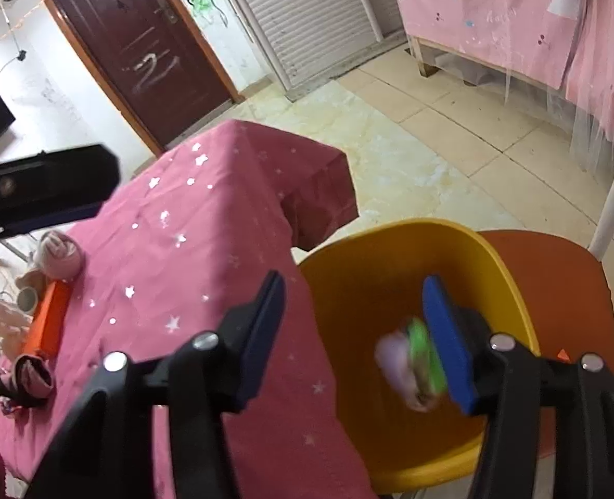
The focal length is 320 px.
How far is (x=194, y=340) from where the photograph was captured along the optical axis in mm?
84

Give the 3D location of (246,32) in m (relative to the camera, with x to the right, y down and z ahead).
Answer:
(-0.427, -1.322, 1.644)

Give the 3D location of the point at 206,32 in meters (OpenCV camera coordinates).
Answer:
(-0.833, -1.595, 1.942)

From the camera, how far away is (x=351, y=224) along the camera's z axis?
1.183 m

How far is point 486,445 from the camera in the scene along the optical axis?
0.049 meters

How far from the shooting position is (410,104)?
1.417m

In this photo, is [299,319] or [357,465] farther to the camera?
[299,319]

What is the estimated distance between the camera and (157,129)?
7.829ft

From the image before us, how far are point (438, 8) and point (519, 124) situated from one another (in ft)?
2.033

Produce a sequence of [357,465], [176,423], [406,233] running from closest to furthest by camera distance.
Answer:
[176,423] < [357,465] < [406,233]

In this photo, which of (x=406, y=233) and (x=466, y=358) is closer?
(x=466, y=358)

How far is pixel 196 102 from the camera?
235.0 cm

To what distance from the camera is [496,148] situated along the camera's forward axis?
1040 mm

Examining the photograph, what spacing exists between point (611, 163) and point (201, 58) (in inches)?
104.27

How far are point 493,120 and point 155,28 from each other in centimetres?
239.4

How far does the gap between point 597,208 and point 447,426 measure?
0.922 meters

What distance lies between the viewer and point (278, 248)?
280mm

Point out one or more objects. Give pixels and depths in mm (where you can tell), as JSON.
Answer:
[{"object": "purple-and-green scrap", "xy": [413, 369]}, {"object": "yellow bin", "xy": [458, 455], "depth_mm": 164}, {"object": "dark door", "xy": [140, 54], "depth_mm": 1916}]
